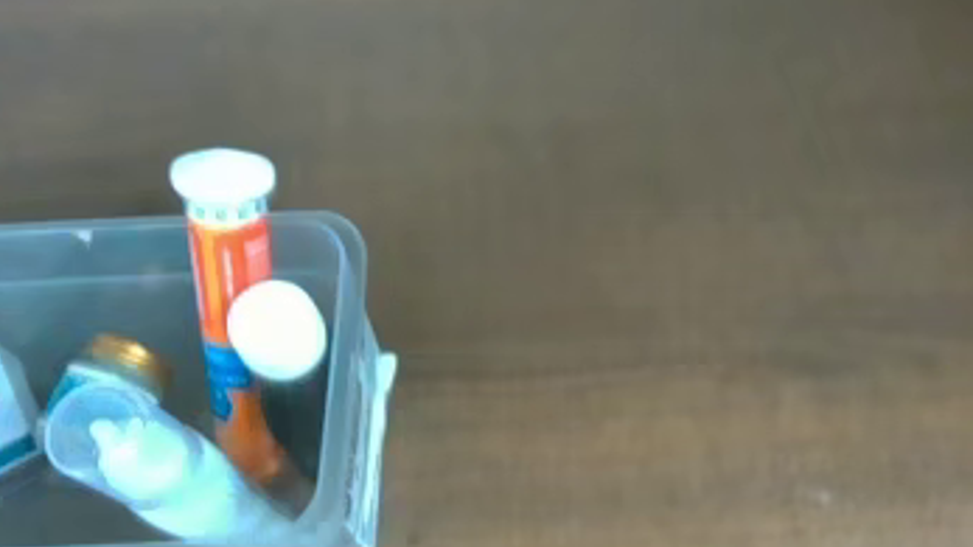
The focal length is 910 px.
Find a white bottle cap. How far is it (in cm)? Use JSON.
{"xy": [279, 332], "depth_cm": 30.8}
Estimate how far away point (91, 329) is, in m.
0.41
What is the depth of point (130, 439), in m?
0.28
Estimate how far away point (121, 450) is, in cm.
27.7
